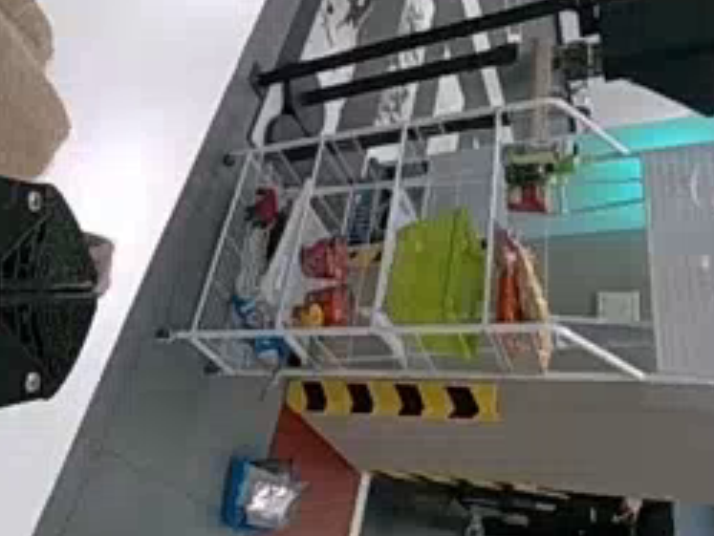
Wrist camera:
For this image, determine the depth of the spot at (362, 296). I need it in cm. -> 208.7cm
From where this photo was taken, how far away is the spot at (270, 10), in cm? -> 251.8cm
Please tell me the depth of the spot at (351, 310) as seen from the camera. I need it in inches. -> 72.1in
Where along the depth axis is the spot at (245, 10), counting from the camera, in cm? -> 81.0cm
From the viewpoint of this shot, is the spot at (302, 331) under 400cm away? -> Yes
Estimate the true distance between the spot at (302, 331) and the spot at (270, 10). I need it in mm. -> 1526mm
